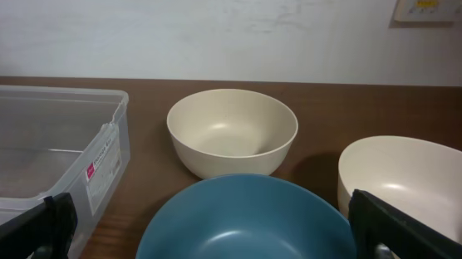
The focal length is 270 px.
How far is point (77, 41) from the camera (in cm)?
61.1
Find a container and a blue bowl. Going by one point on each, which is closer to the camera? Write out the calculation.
Container: at (35, 139), depth ≈ 39.7 cm
Blue bowl: at (249, 217), depth ≈ 26.3 cm
Compare the depths: 26.3 < 39.7
Answer: blue bowl
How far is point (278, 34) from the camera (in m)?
0.579
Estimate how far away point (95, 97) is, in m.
0.344
